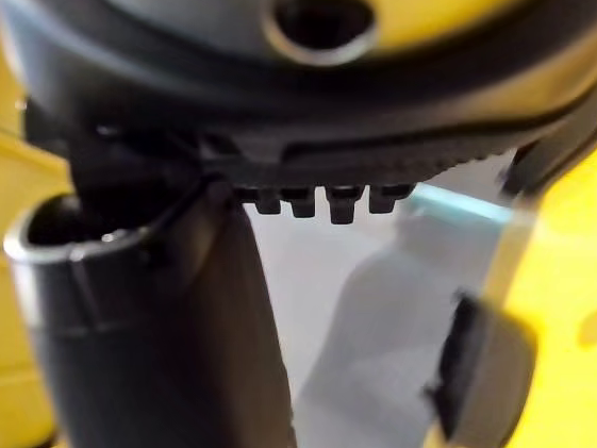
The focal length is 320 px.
Report the depth value at pixel [60, 313]. Measure in centimetres. Number only.
=> 4.5
Report the depth value at pixel [178, 210]. Measure in centimetres. Number only.
=> 5.1
Report the depth value at pixel [288, 145]. Measure in centimetres. Number only.
=> 6.0
Report the depth value at pixel [409, 172]. Measure in centimetres. Number only.
=> 7.7
Report the depth value at pixel [448, 34]. Measure in centimetres. Number only.
=> 5.0
Report the depth value at pixel [148, 76]. Measure in centimetres. Number only.
=> 5.0
Estimate, in the real 3D scene, the distance from pixel [288, 145] to pixel [60, 313]. Measure in centimetres. Number only.
=> 4.5
